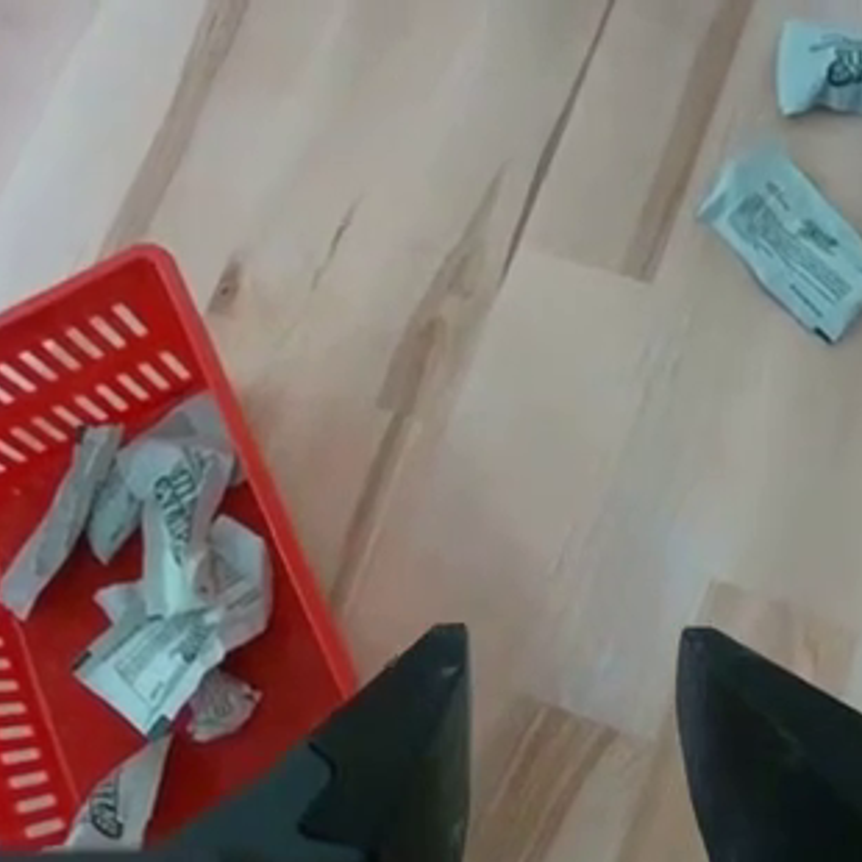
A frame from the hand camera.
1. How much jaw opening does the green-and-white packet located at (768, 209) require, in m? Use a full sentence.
In reality, the green-and-white packet located at (768, 209) is 0.032m wide.
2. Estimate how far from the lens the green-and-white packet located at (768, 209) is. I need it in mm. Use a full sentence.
The green-and-white packet located at (768, 209) sits 271mm from the camera.
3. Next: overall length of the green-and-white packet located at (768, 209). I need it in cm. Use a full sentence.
Taking its longest dimension, the green-and-white packet located at (768, 209) measures about 6.0cm.
